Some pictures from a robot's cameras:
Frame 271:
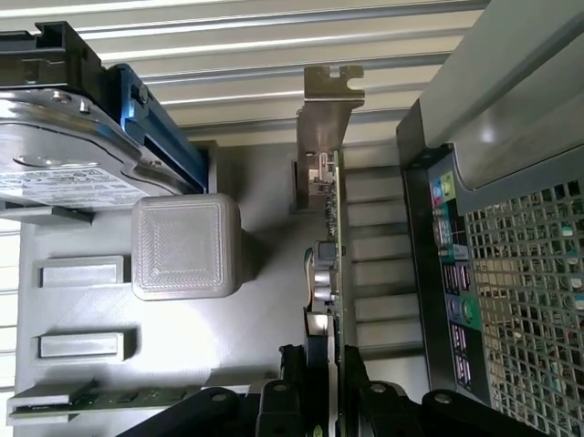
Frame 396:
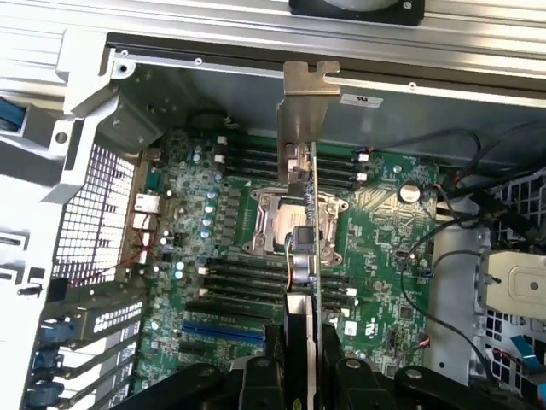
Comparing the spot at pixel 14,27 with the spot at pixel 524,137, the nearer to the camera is the spot at pixel 524,137.
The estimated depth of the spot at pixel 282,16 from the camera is 41 cm.
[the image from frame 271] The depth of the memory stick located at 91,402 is 21 cm.
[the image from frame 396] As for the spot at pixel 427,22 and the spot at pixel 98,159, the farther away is the spot at pixel 427,22.
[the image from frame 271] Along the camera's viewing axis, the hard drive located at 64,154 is 12 cm out.
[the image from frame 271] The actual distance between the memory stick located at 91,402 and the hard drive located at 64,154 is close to 16 cm.
